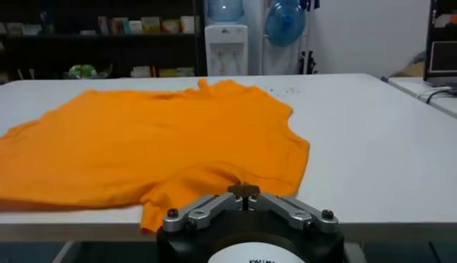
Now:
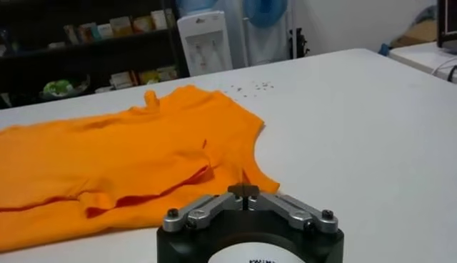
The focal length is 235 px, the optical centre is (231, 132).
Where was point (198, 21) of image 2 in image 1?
[223, 31]
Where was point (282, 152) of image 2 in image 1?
[310, 130]
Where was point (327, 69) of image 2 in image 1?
[339, 85]
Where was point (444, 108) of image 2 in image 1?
[419, 119]
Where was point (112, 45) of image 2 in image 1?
[139, 40]
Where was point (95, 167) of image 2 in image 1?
[174, 125]
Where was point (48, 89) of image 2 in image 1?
[73, 71]
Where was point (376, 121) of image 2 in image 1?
[374, 120]
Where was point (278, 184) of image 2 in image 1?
[310, 144]
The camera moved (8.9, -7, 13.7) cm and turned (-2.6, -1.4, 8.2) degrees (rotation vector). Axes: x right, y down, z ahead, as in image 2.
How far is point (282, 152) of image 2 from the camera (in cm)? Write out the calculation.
Match in image 1: (310, 130)
Lens distortion: small
With the camera's turn undone = (310, 130) rotated by (2.6, 1.4, -8.2) degrees = (315, 108)
Parallax in y = 108 - 152 = -44 px
Pixels from centre = 108 - 132 = -24 px
Depth = (focal length × move down - pixels from centre × move ahead) / parallax = (235 × (-7) - (-24) × 13.7) / (-44) = (-1645 - (-328.8)) / (-44) = -1316.2 / (-44) = 29.9 cm
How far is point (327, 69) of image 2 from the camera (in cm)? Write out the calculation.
Match in image 1: (339, 85)
Lens distortion: small
With the camera's turn undone = (339, 85) rotated by (2.6, 1.4, -8.2) degrees = (339, 57)
Parallax in x = 339 - 327 = 12 px
Pixels from centre = 339 - 231 = 108 px
Depth = (focal length × move right - pixels from centre × move ahead) / parallax = (235 × 8.9 - 108 × 13.7) / 12 = (2091.5 - 1479.6) / 12 = 611.9 / 12 = 51.0 cm
